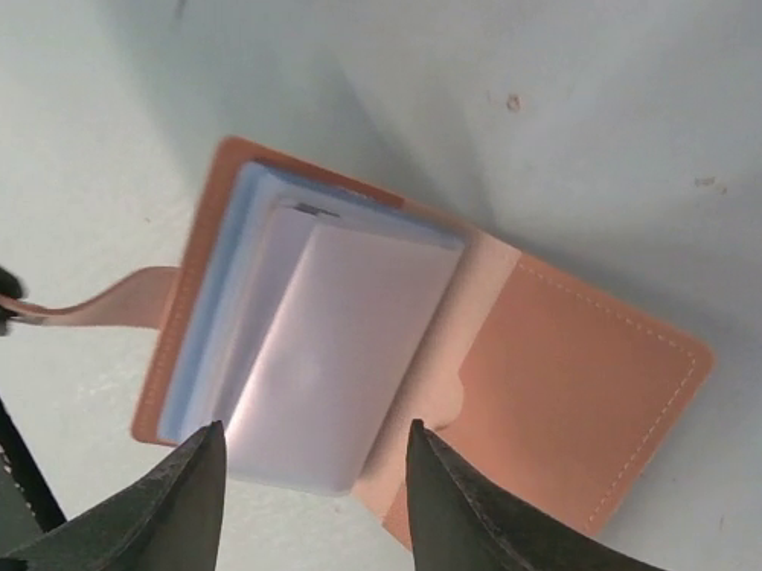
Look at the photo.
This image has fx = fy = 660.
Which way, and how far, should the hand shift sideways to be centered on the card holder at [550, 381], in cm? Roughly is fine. 7 cm to the right.
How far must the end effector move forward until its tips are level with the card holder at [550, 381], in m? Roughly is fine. Something like 0.04 m.
